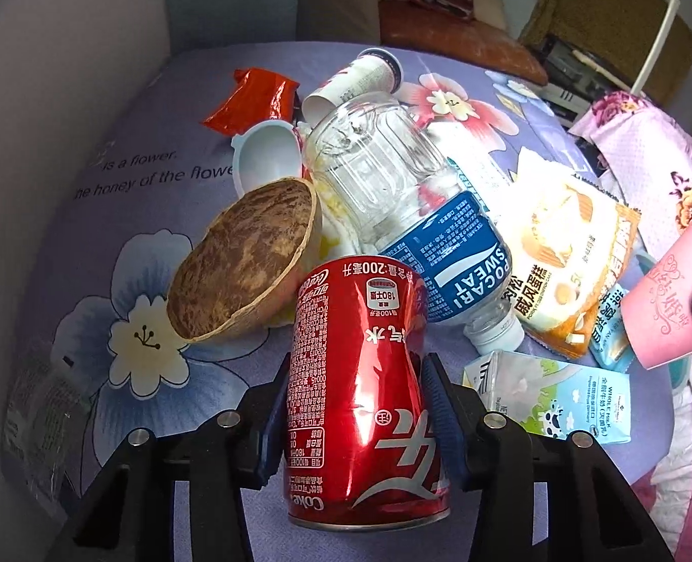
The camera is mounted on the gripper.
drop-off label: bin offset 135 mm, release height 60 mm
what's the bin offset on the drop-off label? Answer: 135 mm
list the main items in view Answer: soda can, coconut shell, plastic bottle, milk carton, snack wrappers, paper cup, pink cup
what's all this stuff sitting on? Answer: It's on a purple surface printed with large flowers and some text.
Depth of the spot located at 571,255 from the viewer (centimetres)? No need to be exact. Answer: 16
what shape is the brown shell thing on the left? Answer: It's a rounded, hollow bowl shape, like half an oval.
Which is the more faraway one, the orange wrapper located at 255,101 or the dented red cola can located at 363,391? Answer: orange wrapper
